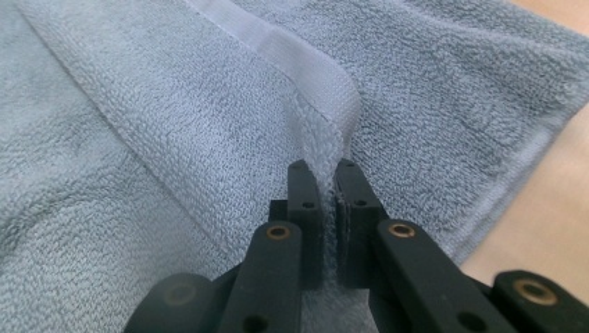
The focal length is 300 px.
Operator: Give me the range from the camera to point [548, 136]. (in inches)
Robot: Depth: 4.9in.
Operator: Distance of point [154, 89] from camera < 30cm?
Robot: Yes.
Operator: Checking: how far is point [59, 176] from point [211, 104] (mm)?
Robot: Somewhere around 78mm.
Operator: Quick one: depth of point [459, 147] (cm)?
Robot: Estimated at 12.6cm.
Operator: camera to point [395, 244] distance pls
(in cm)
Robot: Approximately 6.7cm.
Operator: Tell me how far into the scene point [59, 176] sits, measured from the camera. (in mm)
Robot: 139mm.
